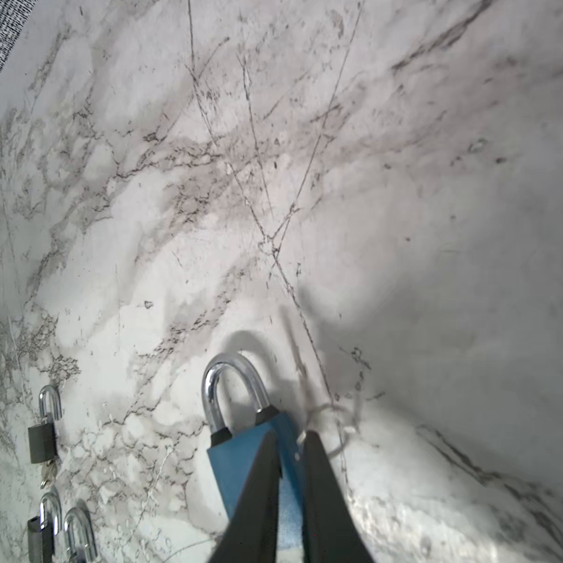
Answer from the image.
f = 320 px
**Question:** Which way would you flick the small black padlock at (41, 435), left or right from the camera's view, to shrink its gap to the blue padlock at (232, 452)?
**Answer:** right

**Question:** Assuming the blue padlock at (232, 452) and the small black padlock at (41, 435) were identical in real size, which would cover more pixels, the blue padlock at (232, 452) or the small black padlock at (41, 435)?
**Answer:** the blue padlock

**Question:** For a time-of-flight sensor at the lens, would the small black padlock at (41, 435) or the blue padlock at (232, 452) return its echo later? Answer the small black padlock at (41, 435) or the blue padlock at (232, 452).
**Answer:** the small black padlock

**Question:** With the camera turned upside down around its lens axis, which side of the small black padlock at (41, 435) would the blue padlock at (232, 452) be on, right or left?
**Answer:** left

